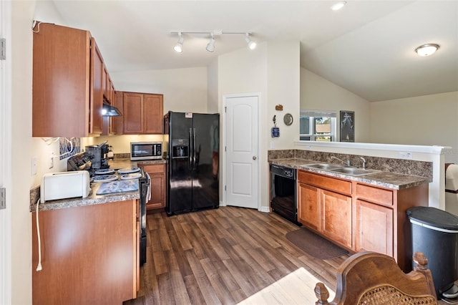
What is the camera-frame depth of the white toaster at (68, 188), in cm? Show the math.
Edge pixels: (40, 188), (90, 182)
Real size parallel to the image plane ≈ 36.9 cm
Size in pixels = sqrt((90 - 40)^2 + (188 - 182)^2) = 50 px
Focal length ≈ 210 px
Distance from the camera = focal length * real size / size in pixels = 210 * 36.9 / 50 = 155.0 cm
